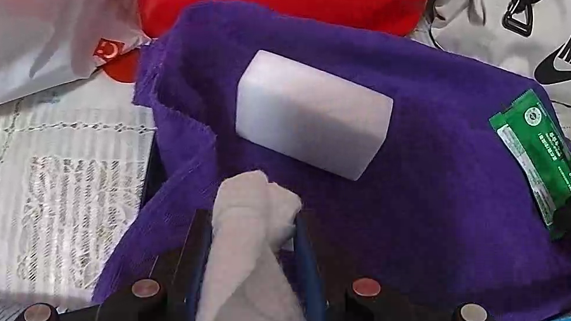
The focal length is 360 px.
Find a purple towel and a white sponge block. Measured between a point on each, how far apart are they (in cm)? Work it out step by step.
Purple towel: at (440, 219), depth ≈ 21.0 cm
White sponge block: at (300, 111), depth ≈ 18.4 cm
Gap across the image ≈ 12.1 cm
Depth gap = 21.0 − 18.4 = 2.6 cm
Straight-line distance = √(gap across the image² + depth gap²) = √(12.1² + 2.6²) = 12.4 cm
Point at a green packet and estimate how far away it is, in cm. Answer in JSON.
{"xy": [527, 130], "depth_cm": 24.8}
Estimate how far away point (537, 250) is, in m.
0.202
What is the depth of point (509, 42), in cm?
25.4
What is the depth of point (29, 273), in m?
0.160
